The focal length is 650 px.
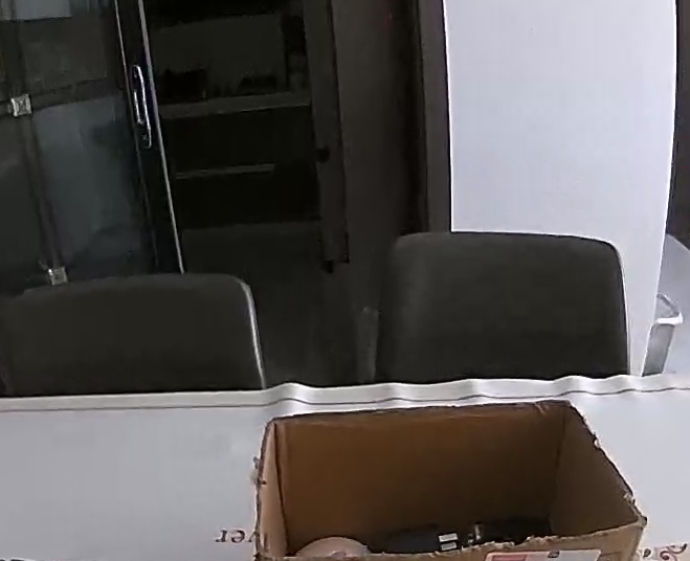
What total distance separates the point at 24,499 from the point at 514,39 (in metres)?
1.362

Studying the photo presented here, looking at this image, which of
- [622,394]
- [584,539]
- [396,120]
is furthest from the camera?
[396,120]

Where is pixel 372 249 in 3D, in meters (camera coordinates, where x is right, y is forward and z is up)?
(0.078, 1.843, 0.089)

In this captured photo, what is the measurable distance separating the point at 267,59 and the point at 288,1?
350 millimetres

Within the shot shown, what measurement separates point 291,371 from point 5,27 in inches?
56.72

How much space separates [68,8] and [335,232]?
38.35 inches

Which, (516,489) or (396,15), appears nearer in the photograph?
(516,489)

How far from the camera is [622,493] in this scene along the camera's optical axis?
14.46 inches

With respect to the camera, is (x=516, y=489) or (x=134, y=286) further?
(x=134, y=286)

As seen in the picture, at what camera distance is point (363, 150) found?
1738 millimetres

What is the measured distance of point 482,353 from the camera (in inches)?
36.92

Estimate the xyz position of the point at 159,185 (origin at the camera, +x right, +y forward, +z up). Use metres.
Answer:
(-0.478, 1.637, 0.259)

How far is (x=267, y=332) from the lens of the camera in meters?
2.480

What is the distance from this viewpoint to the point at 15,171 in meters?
1.612

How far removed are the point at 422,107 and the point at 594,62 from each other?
44.4cm

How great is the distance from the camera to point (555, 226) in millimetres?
1590

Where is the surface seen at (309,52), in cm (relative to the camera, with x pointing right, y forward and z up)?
(-8.2, 167.0, 62.0)

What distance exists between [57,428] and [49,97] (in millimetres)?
1144

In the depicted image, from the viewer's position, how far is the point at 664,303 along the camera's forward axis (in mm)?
2041

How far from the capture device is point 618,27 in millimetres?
1394

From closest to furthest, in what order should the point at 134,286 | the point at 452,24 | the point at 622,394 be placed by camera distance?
the point at 622,394, the point at 134,286, the point at 452,24

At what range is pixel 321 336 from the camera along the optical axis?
243.6 cm

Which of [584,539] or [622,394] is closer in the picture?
[584,539]
